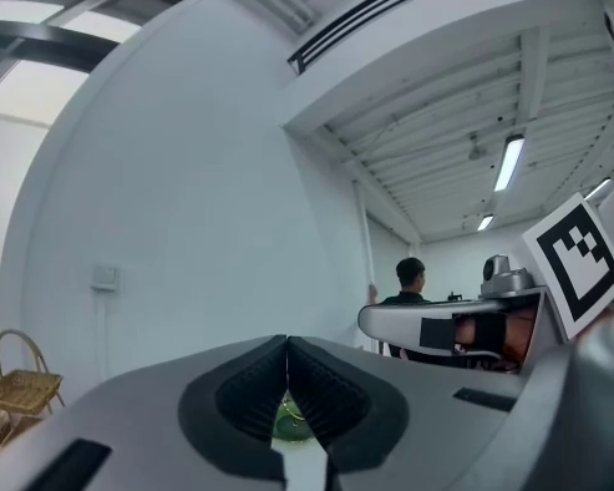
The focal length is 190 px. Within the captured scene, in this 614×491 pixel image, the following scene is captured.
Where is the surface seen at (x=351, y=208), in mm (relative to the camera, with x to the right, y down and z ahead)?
(461, -374, 1895)

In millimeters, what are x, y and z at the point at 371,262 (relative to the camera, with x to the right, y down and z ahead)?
(675, 174, 1926)

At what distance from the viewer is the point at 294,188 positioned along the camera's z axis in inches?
47.80

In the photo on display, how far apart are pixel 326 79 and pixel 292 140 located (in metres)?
0.502

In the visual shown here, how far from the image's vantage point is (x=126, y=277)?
0.454 meters

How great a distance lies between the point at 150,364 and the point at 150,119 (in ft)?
3.220

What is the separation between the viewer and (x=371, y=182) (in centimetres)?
227.9

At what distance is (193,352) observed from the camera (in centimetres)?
57.0

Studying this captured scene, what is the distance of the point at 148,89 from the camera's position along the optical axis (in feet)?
1.771

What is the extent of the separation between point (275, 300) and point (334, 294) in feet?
1.828

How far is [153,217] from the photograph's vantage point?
553mm

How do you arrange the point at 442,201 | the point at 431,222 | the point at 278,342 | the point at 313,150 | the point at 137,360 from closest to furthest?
1. the point at 278,342
2. the point at 137,360
3. the point at 313,150
4. the point at 442,201
5. the point at 431,222

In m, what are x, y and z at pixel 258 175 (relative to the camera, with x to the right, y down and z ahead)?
(-0.266, -0.396, 0.987)

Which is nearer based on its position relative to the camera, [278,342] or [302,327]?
[278,342]

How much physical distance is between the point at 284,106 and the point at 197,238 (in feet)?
4.152

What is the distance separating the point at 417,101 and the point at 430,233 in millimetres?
4309

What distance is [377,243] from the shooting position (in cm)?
291.4

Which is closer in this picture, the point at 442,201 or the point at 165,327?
the point at 165,327

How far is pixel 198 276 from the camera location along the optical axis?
2.139 feet

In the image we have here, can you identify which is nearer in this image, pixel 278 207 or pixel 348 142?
pixel 278 207

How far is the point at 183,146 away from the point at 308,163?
3.101 feet

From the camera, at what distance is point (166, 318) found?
20.76 inches

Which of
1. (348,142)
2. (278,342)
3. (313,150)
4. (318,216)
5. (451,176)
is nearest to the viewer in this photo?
(278,342)
